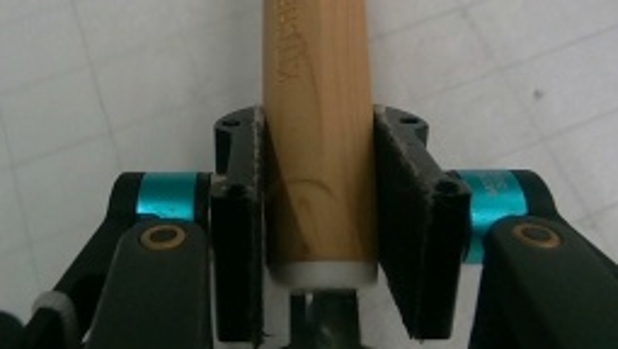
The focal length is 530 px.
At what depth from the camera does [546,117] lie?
5.11 inches

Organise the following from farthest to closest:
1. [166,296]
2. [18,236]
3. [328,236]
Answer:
[18,236]
[328,236]
[166,296]

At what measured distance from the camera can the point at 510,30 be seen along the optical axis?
0.136 m

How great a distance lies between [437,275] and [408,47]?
0.074 metres

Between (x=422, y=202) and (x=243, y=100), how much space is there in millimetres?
65

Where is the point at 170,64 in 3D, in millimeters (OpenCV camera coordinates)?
(-35, -28, 128)

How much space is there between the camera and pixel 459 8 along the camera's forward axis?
0.137 m

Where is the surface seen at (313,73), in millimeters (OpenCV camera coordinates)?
(1, -17, 88)

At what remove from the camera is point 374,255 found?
8.5 centimetres

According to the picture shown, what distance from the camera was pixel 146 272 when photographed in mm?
61

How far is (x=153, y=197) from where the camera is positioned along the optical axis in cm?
7.7

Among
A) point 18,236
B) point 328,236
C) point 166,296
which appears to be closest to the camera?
point 166,296

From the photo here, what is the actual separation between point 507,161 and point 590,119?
2.3cm

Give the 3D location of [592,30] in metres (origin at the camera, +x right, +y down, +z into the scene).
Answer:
(0.072, -0.037, 0.138)

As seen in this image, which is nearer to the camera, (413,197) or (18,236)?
(413,197)

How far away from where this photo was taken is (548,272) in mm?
65

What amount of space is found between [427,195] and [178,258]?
0.110 ft

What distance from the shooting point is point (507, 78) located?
132 mm

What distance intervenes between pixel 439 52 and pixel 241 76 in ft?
0.165

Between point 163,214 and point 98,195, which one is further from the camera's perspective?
point 98,195

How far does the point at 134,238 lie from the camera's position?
6.7cm

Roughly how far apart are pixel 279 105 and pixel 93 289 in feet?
0.134

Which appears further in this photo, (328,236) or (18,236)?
(18,236)
